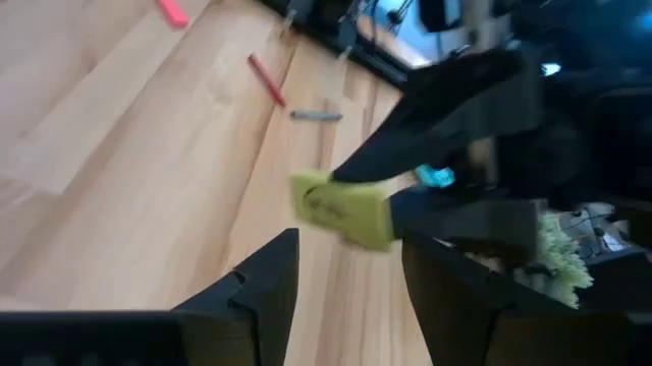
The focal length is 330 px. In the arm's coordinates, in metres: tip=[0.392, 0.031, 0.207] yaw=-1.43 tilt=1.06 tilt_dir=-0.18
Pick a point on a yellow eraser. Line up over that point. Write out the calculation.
Yellow eraser: pixel (341, 211)
Spot straight below the gripper: (356, 240)
Error right in the picture ~ -0.005 m
Error up in the picture ~ 0.010 m
Picture right, in the arm's axes = (cos(yaw), sin(yaw)) = (cos(-1.43), sin(-1.43)) = (0.140, -0.990)
Picture up, in the arm's axes = (-sin(yaw), cos(yaw)) = (0.990, 0.140)
Move = error right * picture right + error up * picture up = -0.005 * (0.140, -0.990) + 0.010 * (0.990, 0.140) = (0.009, 0.006) m
New position = tip + move = (0.392, 0.031) + (0.009, 0.006) = (0.401, 0.037) m
Distance to move = sqrt(0.009**2 + 0.006**2) = 0.011 m
Already lined up (within 0.02 m)? 0.011 < 0.02, so yes
